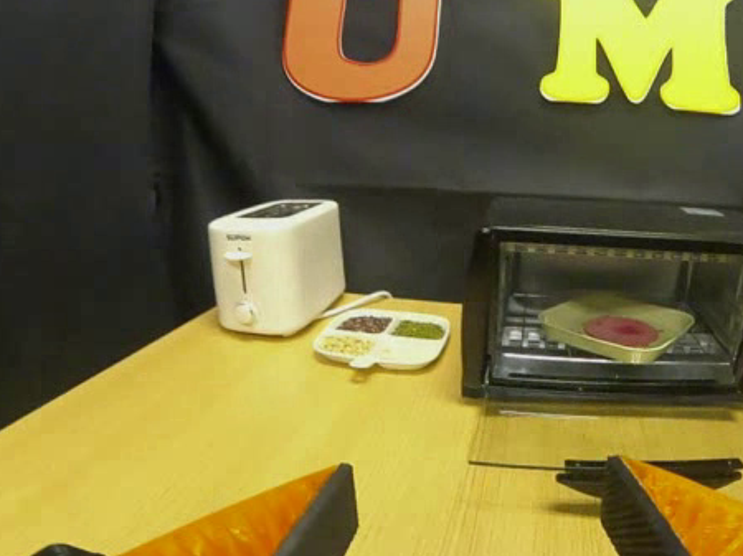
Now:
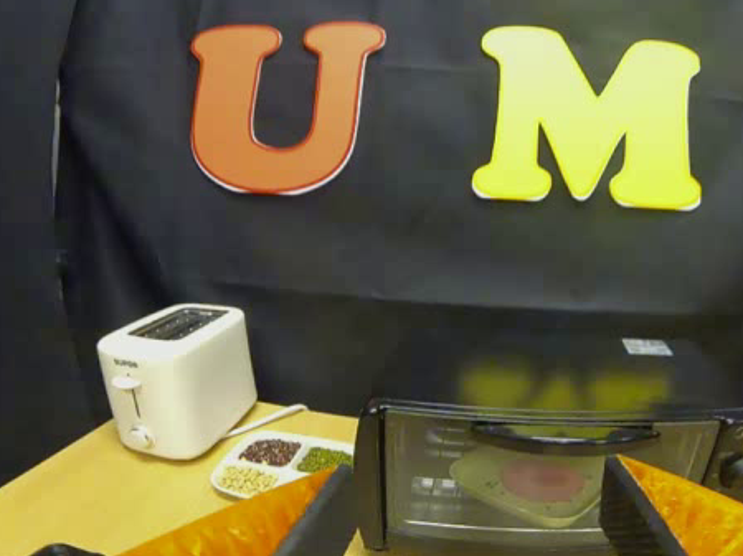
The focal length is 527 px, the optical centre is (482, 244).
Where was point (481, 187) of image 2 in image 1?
[548, 91]
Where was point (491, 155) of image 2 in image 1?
[556, 65]
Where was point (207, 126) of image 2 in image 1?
[297, 46]
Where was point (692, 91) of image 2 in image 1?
[728, 15]
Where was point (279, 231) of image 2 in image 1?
[365, 136]
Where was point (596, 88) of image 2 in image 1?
[644, 11]
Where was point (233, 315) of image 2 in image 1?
[327, 205]
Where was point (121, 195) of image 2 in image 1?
[214, 113]
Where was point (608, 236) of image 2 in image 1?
[661, 138]
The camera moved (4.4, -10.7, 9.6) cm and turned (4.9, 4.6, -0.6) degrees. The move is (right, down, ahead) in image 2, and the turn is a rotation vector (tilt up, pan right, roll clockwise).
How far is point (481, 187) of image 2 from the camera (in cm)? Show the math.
Same point in image 1: (548, 91)
Lens distortion: too large to triangulate
Depth by eye ≈ 72.4 cm
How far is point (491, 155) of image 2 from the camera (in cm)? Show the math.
Same point in image 1: (556, 65)
Lens distortion: too large to triangulate
Depth by eye ≈ 72.2 cm
